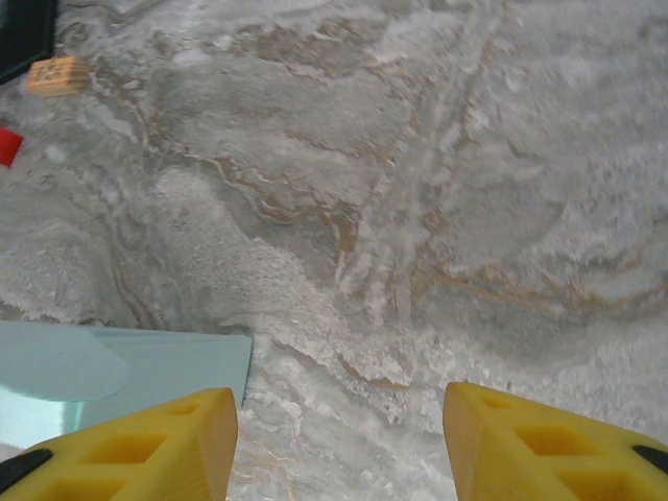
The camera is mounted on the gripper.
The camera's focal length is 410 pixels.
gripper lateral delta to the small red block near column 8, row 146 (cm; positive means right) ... -30.6
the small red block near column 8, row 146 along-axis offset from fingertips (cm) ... 31.6
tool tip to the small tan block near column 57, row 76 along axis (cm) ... 32.0
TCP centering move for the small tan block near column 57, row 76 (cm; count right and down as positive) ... [-24.5, -5.9]
